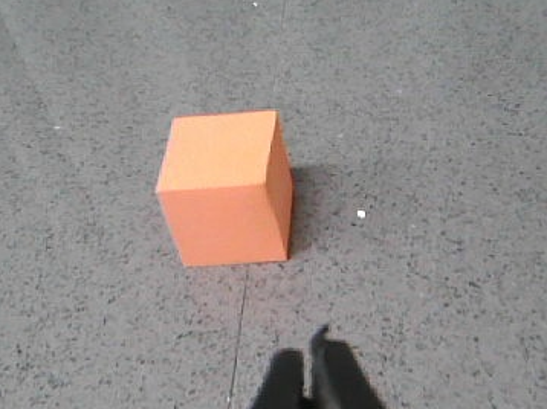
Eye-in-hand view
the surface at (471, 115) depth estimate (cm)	49
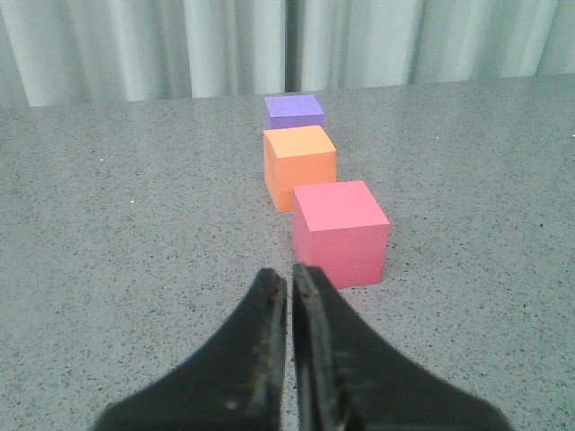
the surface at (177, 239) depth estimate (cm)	39
